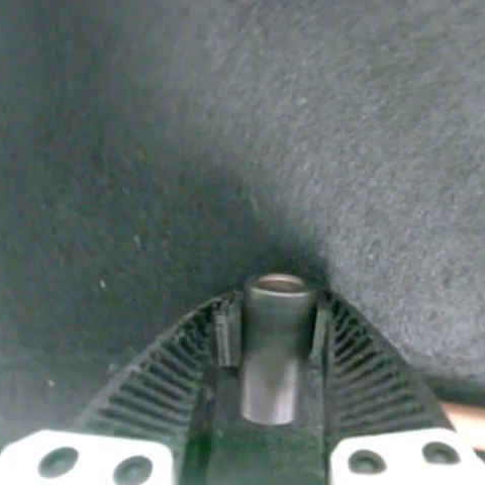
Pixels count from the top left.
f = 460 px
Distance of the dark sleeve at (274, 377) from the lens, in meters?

0.123

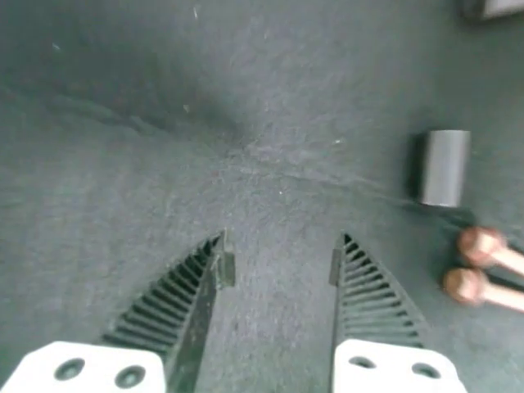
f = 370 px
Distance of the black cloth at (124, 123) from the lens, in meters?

0.164

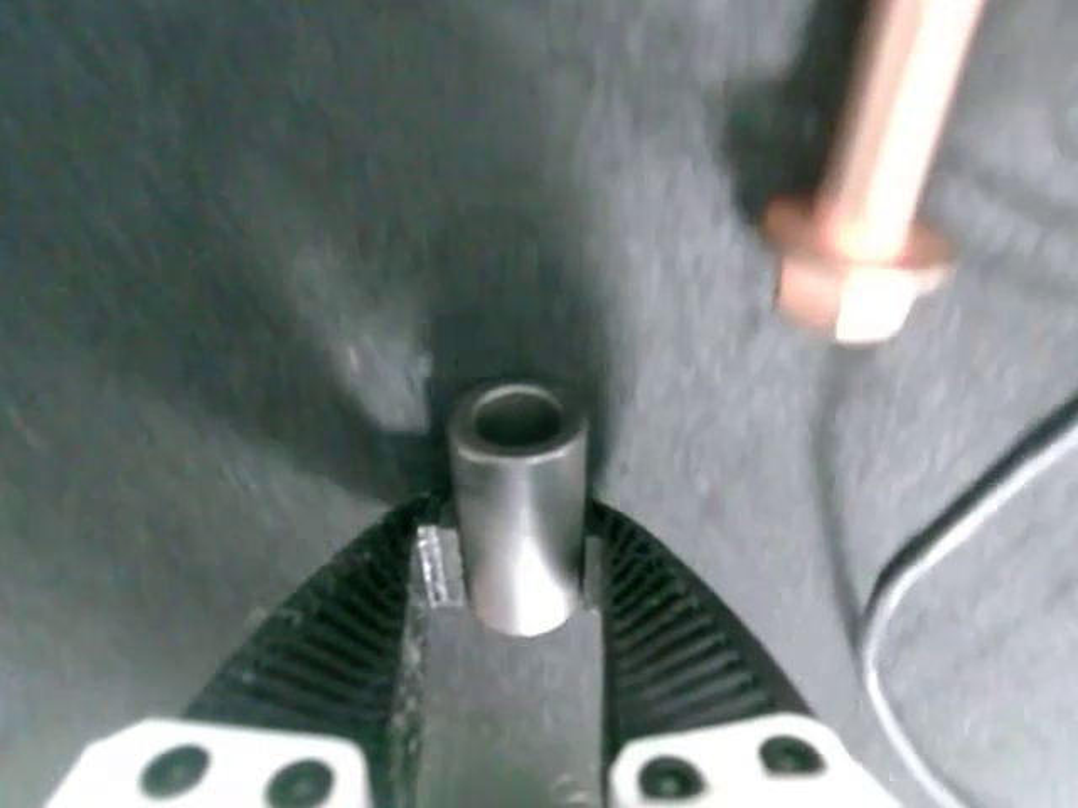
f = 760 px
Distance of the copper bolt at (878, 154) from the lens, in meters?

0.088

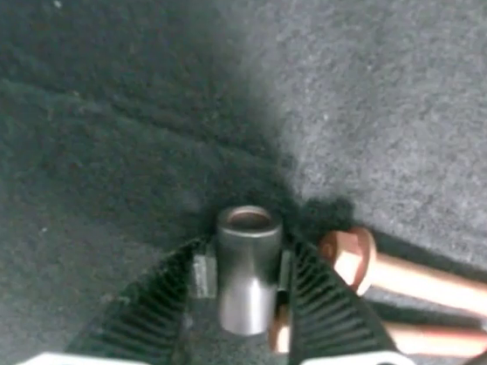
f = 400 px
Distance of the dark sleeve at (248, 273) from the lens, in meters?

0.119

